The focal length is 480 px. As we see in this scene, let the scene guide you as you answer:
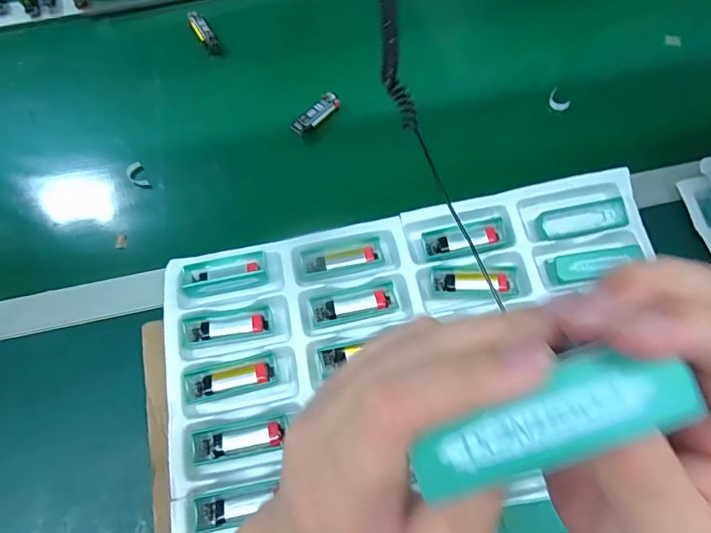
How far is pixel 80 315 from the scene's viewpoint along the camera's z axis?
478 mm

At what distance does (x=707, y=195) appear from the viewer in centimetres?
46.8

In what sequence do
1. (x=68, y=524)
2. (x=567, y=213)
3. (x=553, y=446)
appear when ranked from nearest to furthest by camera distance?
(x=553, y=446)
(x=68, y=524)
(x=567, y=213)

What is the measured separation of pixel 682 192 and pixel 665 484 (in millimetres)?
448

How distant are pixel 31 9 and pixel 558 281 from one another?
2.517 ft

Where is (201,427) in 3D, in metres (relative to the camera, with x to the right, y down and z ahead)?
(-0.129, 0.135, 0.402)

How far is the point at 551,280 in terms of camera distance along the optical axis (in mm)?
455

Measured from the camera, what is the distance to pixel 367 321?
17.44 inches

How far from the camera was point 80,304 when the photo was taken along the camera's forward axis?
486 millimetres

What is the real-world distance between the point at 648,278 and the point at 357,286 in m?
0.327

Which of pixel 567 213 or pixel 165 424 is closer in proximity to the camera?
pixel 165 424

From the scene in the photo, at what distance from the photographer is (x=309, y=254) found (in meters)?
0.466

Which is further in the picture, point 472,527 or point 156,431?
point 156,431

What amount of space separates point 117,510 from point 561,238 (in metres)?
0.463

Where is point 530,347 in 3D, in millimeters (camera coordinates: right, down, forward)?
(47, 22, 129)

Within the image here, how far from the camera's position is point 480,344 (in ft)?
0.427

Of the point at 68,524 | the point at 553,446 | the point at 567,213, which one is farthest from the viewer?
the point at 567,213

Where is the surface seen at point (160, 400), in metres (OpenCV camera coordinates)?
(-0.169, 0.116, 0.416)

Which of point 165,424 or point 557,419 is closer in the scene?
point 557,419

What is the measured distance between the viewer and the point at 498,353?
5.02 inches

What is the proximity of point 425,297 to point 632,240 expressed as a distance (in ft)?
0.689

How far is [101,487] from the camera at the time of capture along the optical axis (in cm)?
41.5
